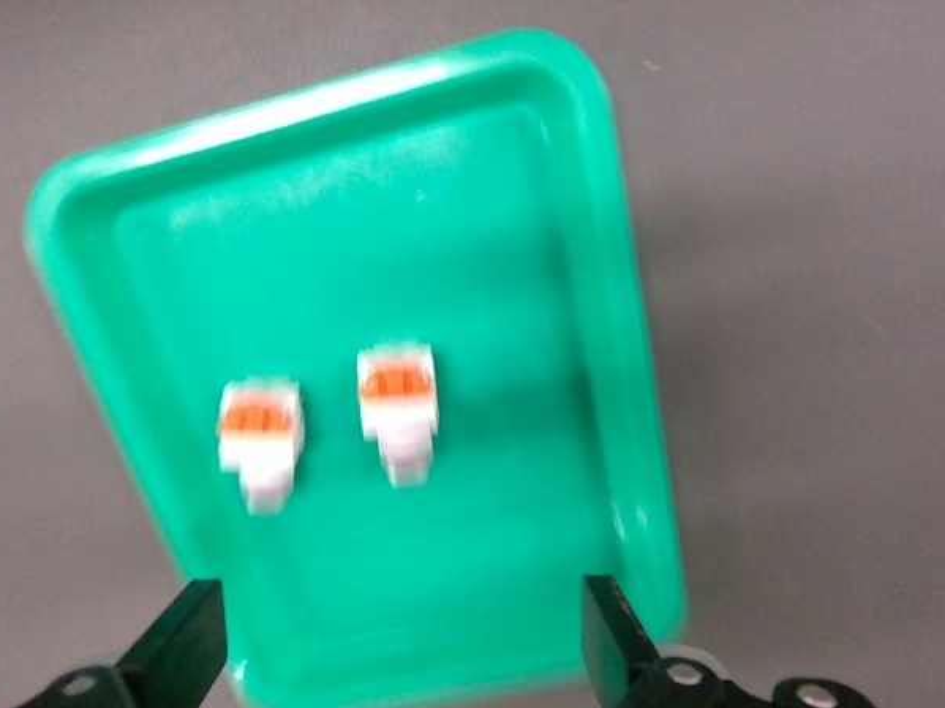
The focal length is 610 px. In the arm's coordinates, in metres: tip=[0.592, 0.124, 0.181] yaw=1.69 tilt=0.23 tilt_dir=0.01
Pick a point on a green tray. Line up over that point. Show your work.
Green tray: at (533, 190)
Spot straight below the gripper: (429, 420)
Gap right in the picture ≈ 0.051 m
Gap up in the picture ≈ 0.109 m
Picture right, in the arm's axes = (cos(yaw), sin(yaw)) = (cos(1.69), sin(1.69)) = (-0.119, 0.993)
Picture up, in the arm's axes = (-sin(yaw), cos(yaw)) = (-0.993, -0.119)
Move = gap right * picture right + gap up * picture up = 0.051 * (-0.119, 0.993) + 0.109 * (-0.993, -0.119) = (-0.114, 0.038) m
Target = tip + move = (0.592, 0.124) + (-0.114, 0.038) = (0.478, 0.162) m
Length of the move = sqrt((-0.114)^2 + 0.038^2) = 0.120 m
Lined up before the move (within 0.02 m)? 0.120 >= 0.02, so no
